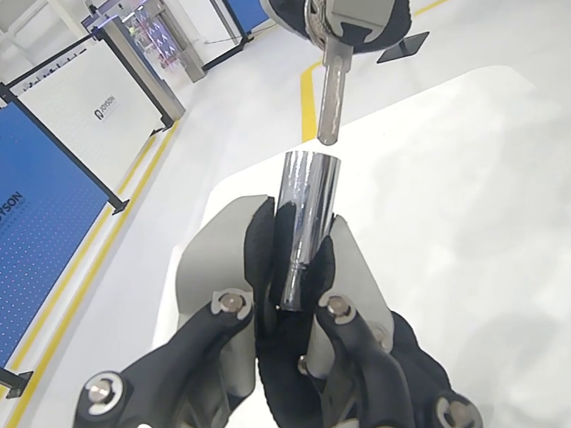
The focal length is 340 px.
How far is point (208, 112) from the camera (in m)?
3.543
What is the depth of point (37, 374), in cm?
179.3
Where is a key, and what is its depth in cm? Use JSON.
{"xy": [333, 100], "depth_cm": 12.5}
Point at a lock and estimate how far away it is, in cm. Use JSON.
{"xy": [306, 221], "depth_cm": 10.8}
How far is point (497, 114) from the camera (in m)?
0.476
